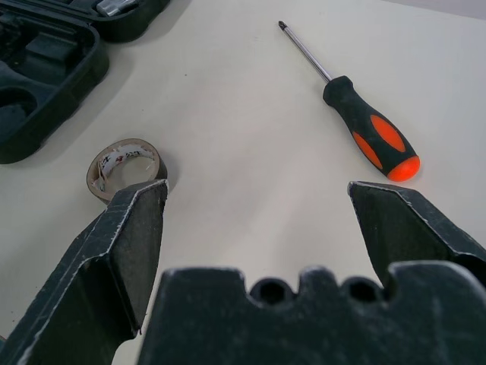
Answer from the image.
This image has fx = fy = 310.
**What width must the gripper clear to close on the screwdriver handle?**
26 millimeters

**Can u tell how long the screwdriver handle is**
91 millimeters

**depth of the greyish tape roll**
223 millimeters

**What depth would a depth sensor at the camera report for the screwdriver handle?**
200 millimeters

